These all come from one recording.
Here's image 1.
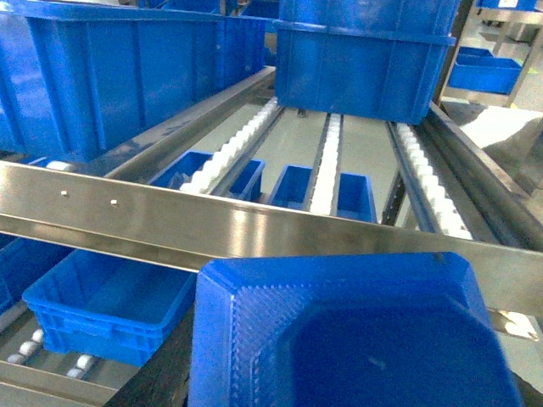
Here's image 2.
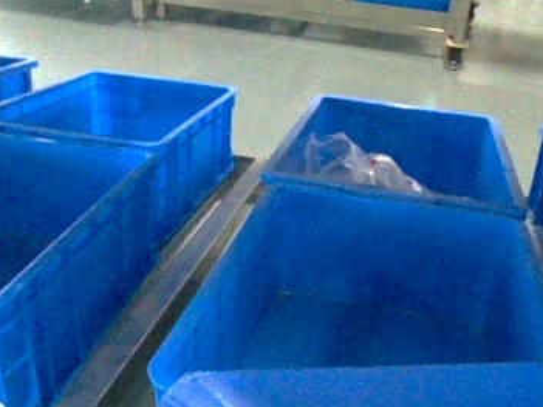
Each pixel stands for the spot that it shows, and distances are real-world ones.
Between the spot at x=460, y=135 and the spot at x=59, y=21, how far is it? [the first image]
approx 602 mm

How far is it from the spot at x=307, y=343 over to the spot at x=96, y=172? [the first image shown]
I'd say 385 mm.

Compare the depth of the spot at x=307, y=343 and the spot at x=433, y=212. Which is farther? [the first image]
The spot at x=433, y=212 is the more distant one.

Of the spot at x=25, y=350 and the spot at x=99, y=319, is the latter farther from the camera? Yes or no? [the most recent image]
yes

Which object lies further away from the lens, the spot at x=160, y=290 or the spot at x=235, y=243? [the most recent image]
Looks like the spot at x=160, y=290.

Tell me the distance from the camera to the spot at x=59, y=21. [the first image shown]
Its depth is about 337 mm.

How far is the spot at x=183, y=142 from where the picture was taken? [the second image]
It's about 1003 mm away.

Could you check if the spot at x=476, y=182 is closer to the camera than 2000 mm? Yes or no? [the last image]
yes

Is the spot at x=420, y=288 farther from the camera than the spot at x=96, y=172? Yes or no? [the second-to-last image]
no

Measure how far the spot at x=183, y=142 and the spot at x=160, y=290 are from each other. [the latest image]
I'd say 264 mm.

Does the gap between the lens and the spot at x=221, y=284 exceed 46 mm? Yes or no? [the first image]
yes

